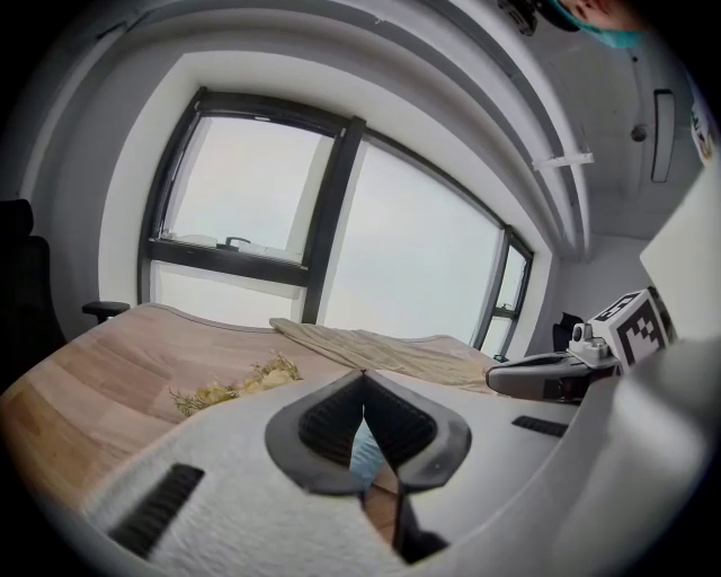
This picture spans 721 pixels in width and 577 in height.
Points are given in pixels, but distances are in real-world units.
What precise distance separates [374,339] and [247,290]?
67.0 centimetres

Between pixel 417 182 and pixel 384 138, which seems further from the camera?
pixel 417 182

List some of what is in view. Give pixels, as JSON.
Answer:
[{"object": "umbrella", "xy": [363, 453]}]

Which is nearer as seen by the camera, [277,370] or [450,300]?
[277,370]

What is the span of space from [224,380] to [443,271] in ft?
4.462

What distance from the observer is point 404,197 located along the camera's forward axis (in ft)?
3.268

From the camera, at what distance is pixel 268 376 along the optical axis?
214mm

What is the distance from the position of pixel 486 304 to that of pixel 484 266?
1.323 ft

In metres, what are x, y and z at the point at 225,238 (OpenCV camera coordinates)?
(-0.669, -0.244, 0.702)

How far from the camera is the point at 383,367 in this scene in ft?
1.389

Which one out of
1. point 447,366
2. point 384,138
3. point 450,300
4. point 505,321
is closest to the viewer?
point 447,366

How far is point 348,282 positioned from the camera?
975 mm

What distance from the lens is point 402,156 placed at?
0.898 metres

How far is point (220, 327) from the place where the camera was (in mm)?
418

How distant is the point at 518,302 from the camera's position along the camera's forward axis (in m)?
1.841

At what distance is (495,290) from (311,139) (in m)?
1.977

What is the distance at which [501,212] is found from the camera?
47.48 inches

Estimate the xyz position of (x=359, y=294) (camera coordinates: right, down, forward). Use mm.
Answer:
(-2, 45, 1015)
